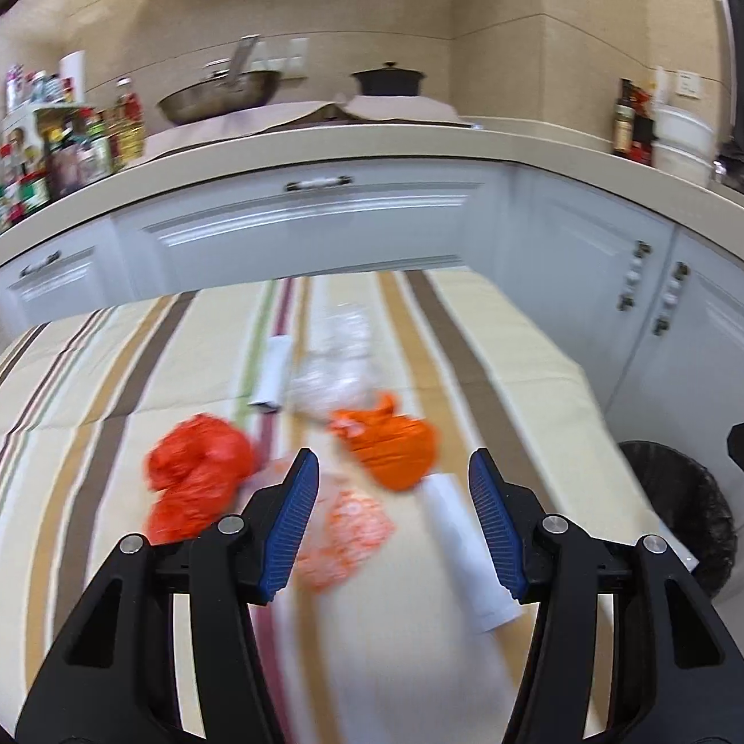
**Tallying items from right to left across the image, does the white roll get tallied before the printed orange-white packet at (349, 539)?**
yes

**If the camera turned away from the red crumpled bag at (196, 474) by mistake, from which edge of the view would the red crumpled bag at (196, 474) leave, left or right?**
left

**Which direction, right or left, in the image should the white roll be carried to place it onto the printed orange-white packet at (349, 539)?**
left

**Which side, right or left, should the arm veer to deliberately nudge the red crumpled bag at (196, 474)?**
left

